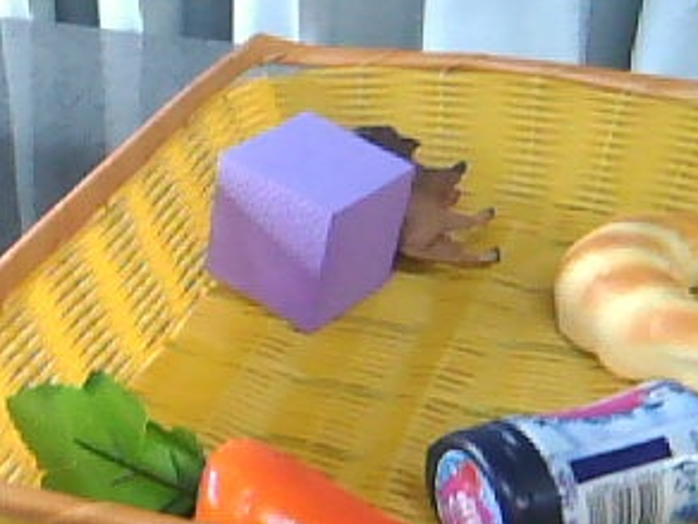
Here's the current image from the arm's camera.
distance camera to pixel <622, 163> - 60 cm
more distant of pixel <276, 192> / pixel <3, 360> - Pixel <276, 192>
sensor-to-pixel <653, 125> distance - 59 cm
distance camera to pixel <603, 192> - 60 cm
distance camera to pixel <629, 372> - 47 cm
camera range to pixel <469, 197> - 60 cm
